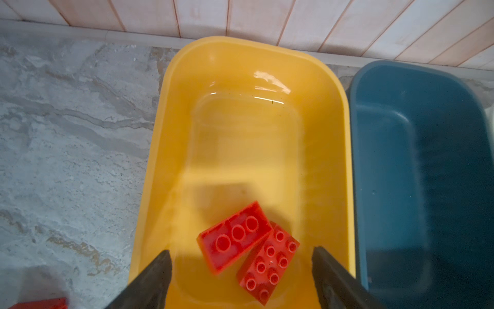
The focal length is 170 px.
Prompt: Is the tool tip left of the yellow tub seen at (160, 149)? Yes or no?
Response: no

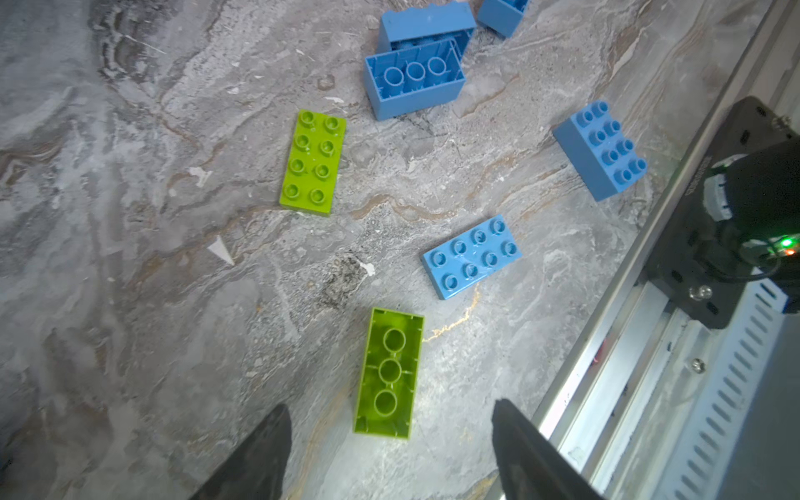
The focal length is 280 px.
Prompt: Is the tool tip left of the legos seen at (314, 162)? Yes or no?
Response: no

